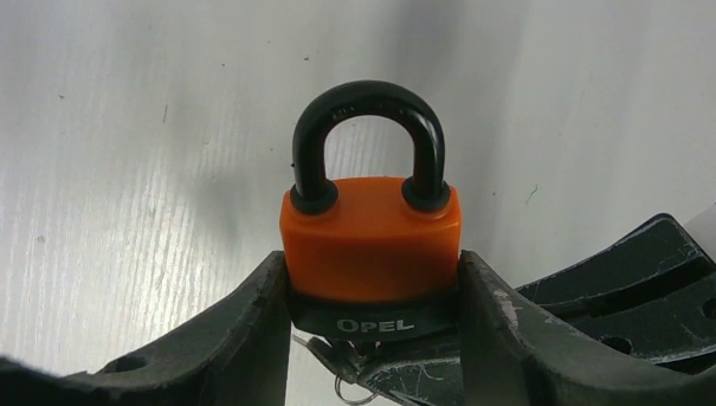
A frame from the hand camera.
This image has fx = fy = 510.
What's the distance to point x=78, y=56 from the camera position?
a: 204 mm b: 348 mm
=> a
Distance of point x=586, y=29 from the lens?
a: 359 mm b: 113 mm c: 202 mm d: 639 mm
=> a
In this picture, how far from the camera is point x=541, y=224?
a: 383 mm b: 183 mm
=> a
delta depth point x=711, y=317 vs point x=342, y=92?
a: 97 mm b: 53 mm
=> b
